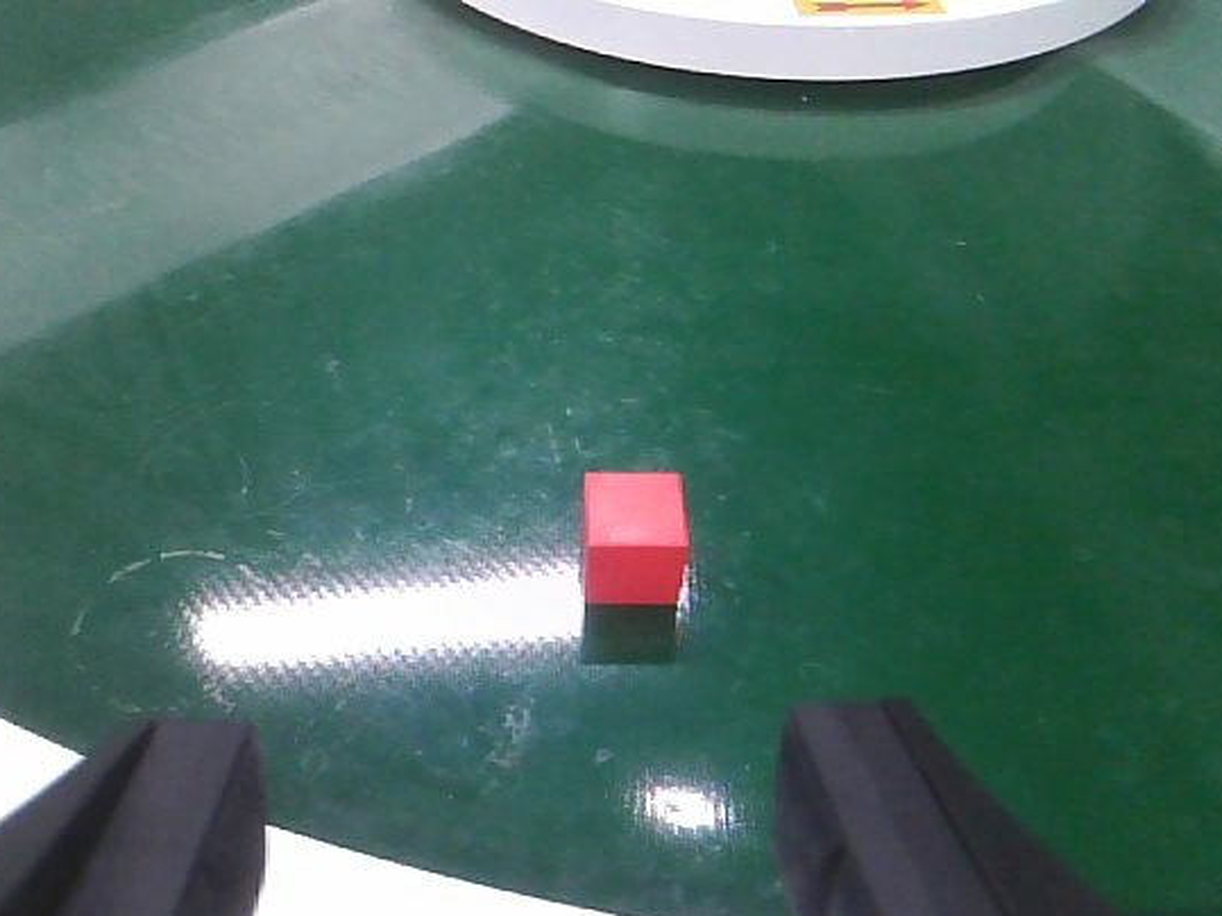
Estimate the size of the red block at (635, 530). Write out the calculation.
Physical size ≈ 4.7 cm
Edges: (635, 472), (635, 604)
Size in the image = 604 - 472 = 132 px
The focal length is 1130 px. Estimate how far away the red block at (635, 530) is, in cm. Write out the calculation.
Depth = focal length · physical size / size in the image = 1130 · 4.7 / 132 = 40.2 cm
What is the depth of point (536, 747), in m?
0.363
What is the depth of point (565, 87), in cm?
64.7
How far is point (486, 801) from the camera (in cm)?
35.0
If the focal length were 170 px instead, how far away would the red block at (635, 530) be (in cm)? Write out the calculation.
Depth = focal length · physical size / size in the image = 170 · 4.7 / 132 = 6.1 cm
